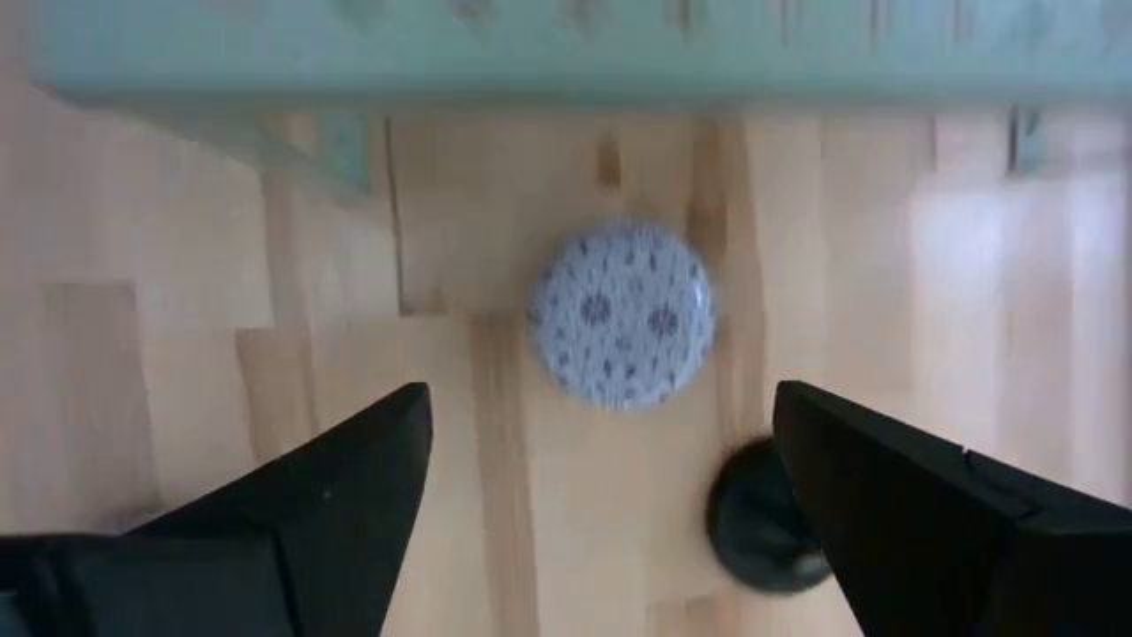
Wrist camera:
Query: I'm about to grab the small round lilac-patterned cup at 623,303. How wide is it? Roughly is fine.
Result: 6 cm
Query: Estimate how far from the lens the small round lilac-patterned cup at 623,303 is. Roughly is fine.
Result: 18 cm
